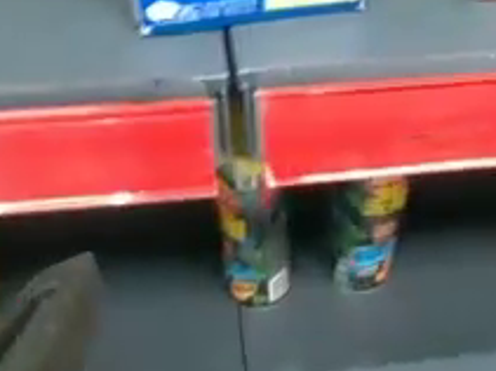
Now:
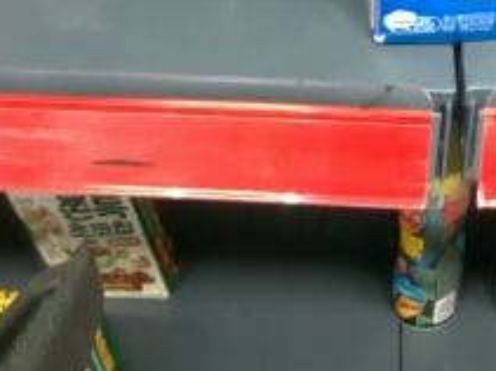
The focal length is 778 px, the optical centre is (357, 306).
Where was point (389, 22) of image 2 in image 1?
[152, 13]
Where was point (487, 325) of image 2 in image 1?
[322, 295]
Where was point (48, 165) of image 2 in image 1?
out of view
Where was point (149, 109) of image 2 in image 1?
out of view
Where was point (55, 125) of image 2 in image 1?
out of view
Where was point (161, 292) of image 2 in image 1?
out of view
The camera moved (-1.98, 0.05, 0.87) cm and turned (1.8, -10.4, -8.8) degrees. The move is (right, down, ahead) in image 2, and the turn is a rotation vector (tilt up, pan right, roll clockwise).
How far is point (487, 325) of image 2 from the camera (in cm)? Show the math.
Match in image 1: (322, 295)
Lens distortion: small
Corrected for the turn = (322, 295) rotated by (-1.8, 10.4, 8.8) degrees = (464, 325)
Parallax in x = 464 - 487 = -23 px
Pixels from centre = 464 - 357 = 107 px
Depth = (focal length × move right - pixels from centre × move ahead) / parallax = (778 × (-1.98) - 107 × 0.87) / (-23) = (-1540.44 - 93.09) / (-23) = -1633.53 / (-23) = 71.0 cm
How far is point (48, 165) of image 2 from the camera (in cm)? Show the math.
Match in image 1: out of view, so can't triangulate
Estimated depth ≈ 32.4 cm
